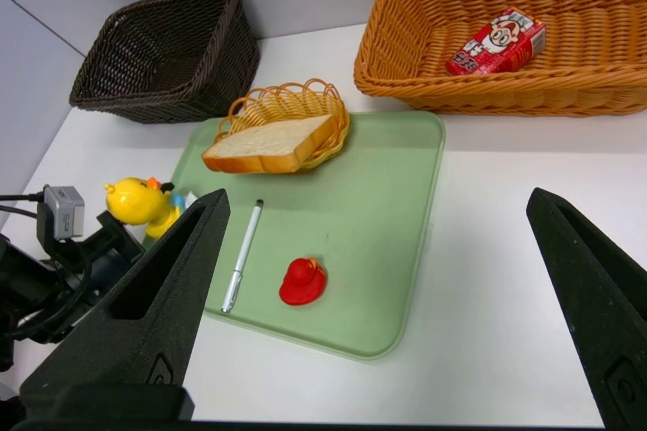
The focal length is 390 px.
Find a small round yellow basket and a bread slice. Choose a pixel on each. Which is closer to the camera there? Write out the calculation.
Small round yellow basket: at (293, 100), depth ≈ 47.2 cm
Bread slice: at (269, 148), depth ≈ 39.5 cm
Comparison: 39.5 < 47.2
Closer: bread slice
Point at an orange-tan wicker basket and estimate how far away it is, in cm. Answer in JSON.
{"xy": [631, 46], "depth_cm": 35.9}
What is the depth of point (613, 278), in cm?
8.7
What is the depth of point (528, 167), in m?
0.365
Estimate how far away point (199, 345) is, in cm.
43.2
